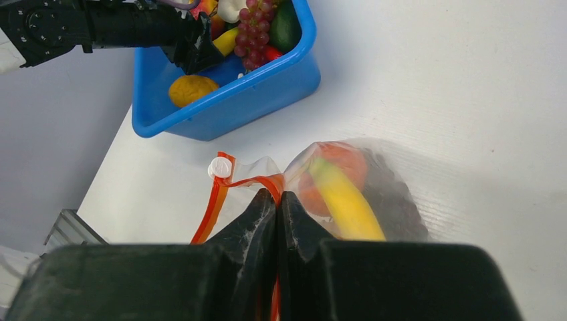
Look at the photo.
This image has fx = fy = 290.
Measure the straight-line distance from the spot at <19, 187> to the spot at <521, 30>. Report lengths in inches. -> 35.9 inches
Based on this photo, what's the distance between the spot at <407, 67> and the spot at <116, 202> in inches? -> 23.9 inches
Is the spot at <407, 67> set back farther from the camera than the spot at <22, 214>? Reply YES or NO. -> NO
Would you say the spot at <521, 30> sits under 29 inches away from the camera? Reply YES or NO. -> YES
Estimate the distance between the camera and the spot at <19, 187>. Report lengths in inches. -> 23.8 inches
